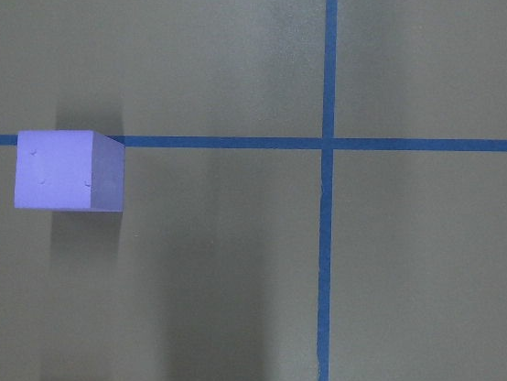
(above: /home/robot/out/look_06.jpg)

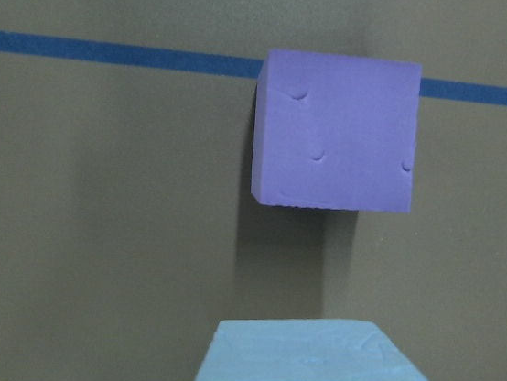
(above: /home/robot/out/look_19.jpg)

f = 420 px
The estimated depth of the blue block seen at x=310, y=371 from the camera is 117 mm.
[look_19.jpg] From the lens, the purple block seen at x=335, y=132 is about 164 mm away.
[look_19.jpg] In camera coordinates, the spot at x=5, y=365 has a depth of 219 mm.
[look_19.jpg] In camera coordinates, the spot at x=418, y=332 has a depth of 235 mm.
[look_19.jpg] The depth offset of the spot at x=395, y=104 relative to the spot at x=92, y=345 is -57 mm.
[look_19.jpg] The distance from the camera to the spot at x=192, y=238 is 222 mm.
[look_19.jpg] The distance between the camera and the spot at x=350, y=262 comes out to 229 mm.
